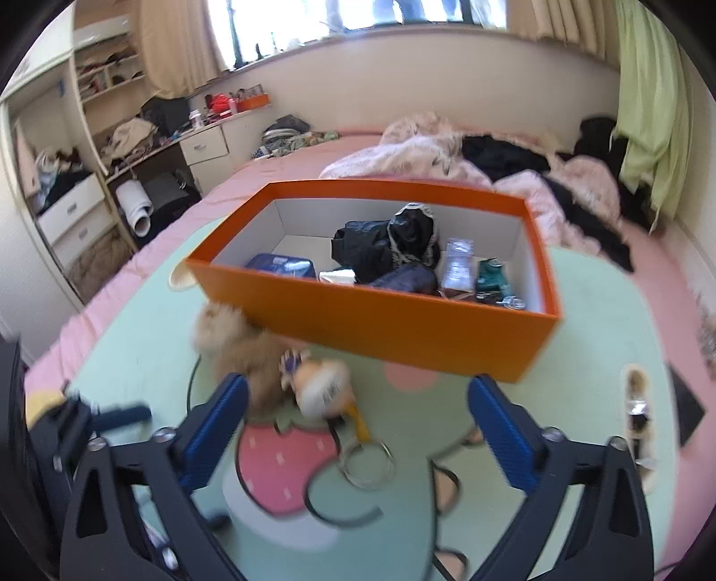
1. Find the depth of the orange box seen at (381, 322). I need it in millimetres.
Roughly 141mm
2. Please compute the straight-line distance between the doll keychain seen at (322, 389) and the surface at (154, 248). I need it in millimetres.
Roughly 939mm
